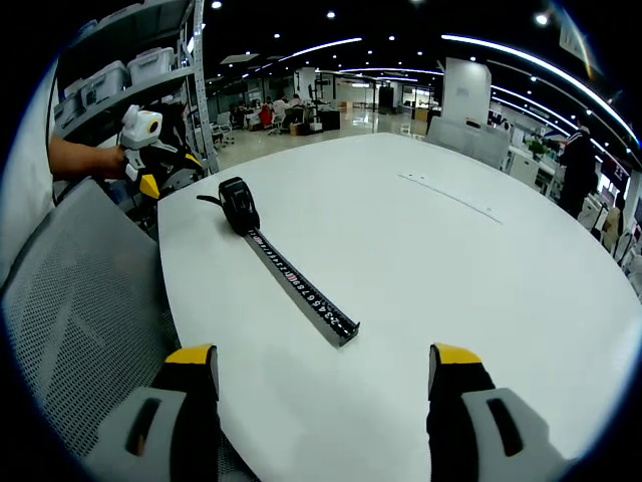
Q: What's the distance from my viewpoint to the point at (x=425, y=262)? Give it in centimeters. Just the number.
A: 27.6
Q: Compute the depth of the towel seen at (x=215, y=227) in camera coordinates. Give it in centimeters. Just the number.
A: No towel in this image.
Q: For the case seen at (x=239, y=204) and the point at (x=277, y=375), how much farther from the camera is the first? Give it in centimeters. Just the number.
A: 13.9
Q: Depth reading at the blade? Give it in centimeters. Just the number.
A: 24.3
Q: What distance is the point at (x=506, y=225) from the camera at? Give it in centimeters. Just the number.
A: 34.7
